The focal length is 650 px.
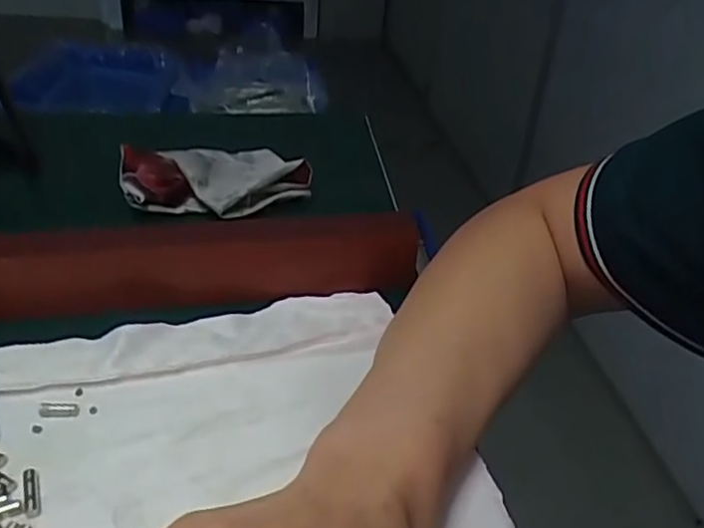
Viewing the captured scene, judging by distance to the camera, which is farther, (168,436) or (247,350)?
(247,350)

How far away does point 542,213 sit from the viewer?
1.088 feet

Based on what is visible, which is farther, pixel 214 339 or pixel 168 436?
pixel 214 339

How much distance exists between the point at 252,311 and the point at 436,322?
10.8 cm

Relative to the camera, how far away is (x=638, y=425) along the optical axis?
24.01 inches

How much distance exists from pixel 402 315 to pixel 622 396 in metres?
0.386

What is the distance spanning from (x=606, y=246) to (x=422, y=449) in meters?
0.126

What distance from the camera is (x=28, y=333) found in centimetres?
32.4

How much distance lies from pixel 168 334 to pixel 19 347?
0.234 feet

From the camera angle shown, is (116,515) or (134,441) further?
(134,441)

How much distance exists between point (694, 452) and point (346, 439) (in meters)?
0.505

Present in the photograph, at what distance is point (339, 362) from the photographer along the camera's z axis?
31.6 centimetres

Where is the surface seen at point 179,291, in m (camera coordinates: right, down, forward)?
(-0.094, 0.015, 0.352)

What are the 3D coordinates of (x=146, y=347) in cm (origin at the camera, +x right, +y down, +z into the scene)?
(-10.1, 4.1, 31.7)

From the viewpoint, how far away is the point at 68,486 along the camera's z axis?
0.825ft

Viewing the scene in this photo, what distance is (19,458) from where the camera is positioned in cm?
26.0

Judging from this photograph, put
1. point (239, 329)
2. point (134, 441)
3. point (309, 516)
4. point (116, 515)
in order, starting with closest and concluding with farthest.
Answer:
point (309, 516) → point (116, 515) → point (134, 441) → point (239, 329)

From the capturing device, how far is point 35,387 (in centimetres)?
29.1

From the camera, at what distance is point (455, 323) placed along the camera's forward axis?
0.922ft

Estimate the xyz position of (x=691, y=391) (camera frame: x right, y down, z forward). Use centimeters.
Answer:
(31.5, 11.8, 60.1)

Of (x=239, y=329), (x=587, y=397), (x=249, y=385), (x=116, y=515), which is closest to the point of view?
(x=116, y=515)

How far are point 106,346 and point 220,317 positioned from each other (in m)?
0.058

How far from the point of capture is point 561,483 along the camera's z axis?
61.4 centimetres
